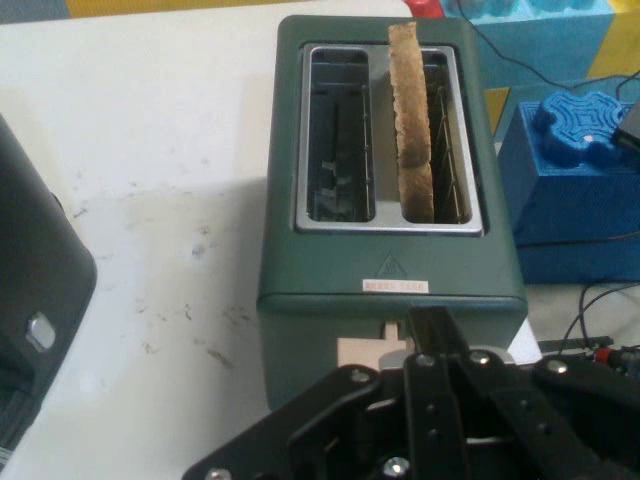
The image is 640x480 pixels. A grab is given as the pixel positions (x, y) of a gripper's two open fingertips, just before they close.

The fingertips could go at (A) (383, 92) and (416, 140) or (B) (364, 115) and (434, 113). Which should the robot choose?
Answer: B

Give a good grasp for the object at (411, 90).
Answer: [[363, 117], [436, 113]]

